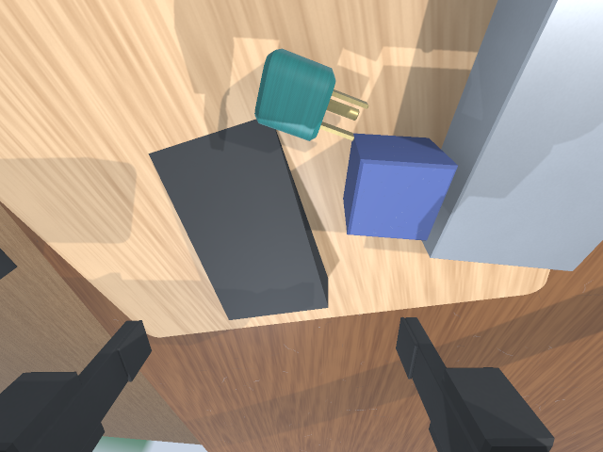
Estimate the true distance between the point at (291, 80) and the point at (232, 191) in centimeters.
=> About 7 cm
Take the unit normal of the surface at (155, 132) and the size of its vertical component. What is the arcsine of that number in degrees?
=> About 90 deg
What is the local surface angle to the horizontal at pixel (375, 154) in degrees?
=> About 90 deg
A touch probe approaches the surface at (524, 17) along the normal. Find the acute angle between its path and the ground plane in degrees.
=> About 0 deg
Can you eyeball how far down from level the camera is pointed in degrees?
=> About 54 deg
